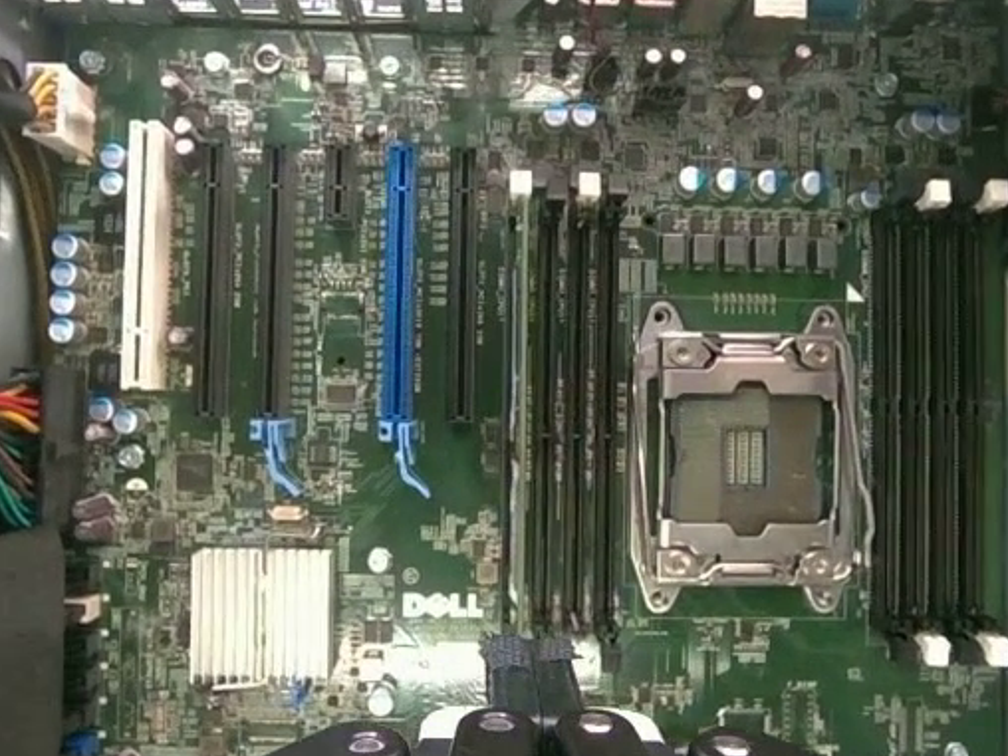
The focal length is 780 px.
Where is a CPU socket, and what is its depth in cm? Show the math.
Location: (741, 419)
Edges: (743, 334), (743, 584)
Apparent span = 584 - 334 = 250 px
Real span ≈ 8.3 cm
Depth = focal length × real span / apparent span = 780 × 8.3 / 250 = 25.9 cm
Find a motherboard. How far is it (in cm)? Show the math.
Location: (586, 332)
Edges: (92, 410), (997, 404)
Apparent span = √((997 - 92)² + (410 - 404)²) = 905 px
Real span ≈ 30.1 cm
Depth = focal length × real span / apparent span = 780 × 30.1 / 905 = 25.9 cm
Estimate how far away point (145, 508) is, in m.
0.256
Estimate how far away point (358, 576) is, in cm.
25.7
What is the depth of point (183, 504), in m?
0.257
